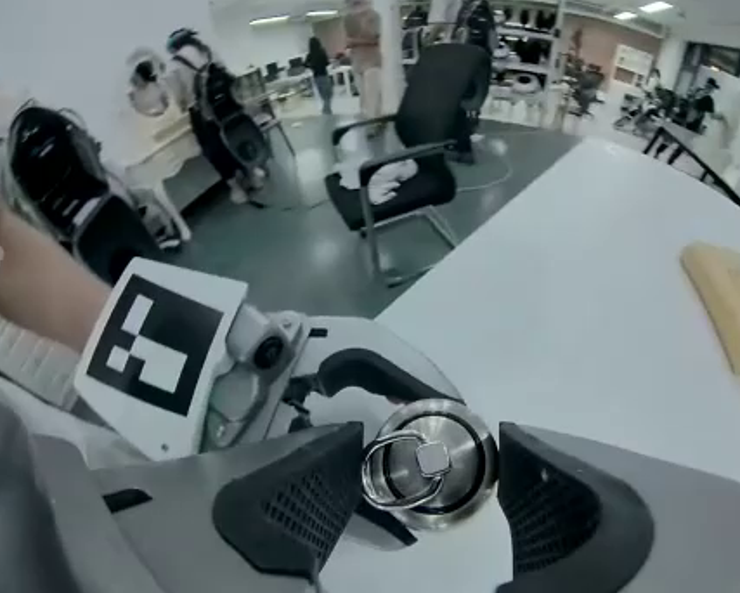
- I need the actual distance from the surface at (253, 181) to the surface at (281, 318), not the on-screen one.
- 270.3 centimetres
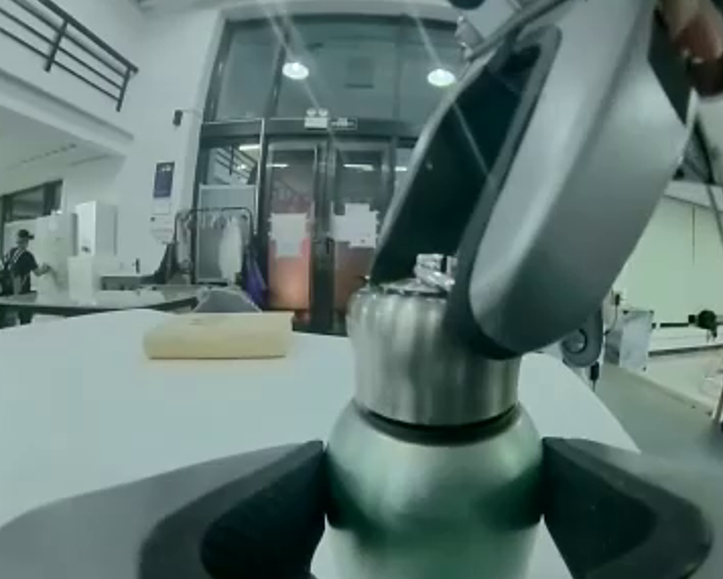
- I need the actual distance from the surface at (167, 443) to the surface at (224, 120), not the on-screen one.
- 441.9 centimetres
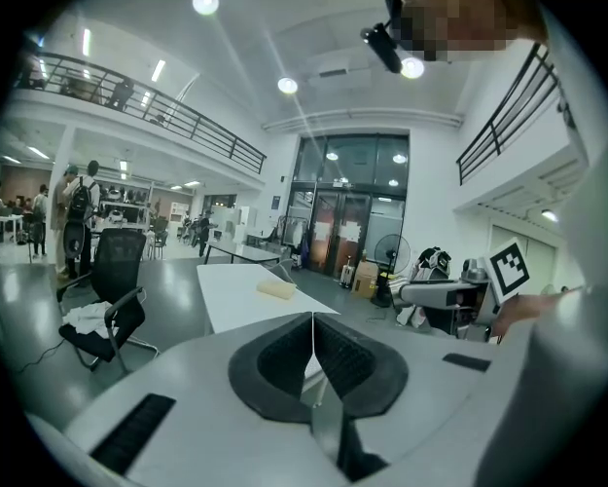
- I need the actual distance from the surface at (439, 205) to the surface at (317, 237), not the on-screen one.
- 317.6 centimetres
